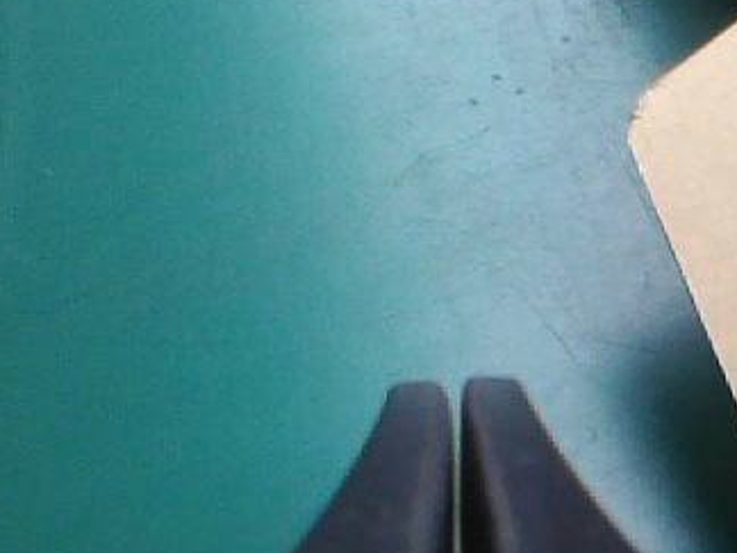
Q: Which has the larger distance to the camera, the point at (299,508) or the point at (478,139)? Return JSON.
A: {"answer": "point at (478,139)"}
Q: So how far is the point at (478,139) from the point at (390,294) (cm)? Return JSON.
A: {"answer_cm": 6.6}
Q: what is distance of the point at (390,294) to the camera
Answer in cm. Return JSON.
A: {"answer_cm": 36.2}
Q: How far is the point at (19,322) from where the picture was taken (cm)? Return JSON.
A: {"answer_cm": 37.6}
